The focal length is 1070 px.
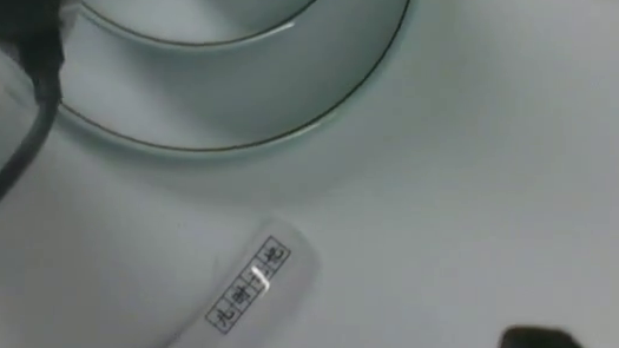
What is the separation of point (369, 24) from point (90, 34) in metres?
0.111

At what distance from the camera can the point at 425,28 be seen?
44.4 centimetres

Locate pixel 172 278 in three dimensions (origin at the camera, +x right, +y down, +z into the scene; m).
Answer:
(-0.053, 0.040, 0.411)

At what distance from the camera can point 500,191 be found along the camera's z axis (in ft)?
1.432

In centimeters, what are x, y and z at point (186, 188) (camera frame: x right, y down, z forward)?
(-4.8, 0.6, 41.8)

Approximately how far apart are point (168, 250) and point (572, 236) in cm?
16.3

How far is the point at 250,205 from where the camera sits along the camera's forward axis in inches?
16.55

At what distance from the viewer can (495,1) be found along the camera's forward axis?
45.1 centimetres

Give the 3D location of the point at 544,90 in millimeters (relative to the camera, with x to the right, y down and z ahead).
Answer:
(97, -35, 447)

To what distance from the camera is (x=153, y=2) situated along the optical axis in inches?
16.63

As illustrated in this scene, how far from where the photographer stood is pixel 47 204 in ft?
1.340

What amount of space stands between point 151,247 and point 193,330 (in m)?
0.036

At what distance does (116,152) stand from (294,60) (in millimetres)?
79

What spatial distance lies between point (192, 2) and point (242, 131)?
0.058 meters

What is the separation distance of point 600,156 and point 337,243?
0.116 meters

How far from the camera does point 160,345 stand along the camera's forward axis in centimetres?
40.6

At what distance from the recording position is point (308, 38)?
0.427 m

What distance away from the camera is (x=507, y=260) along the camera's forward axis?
432 millimetres
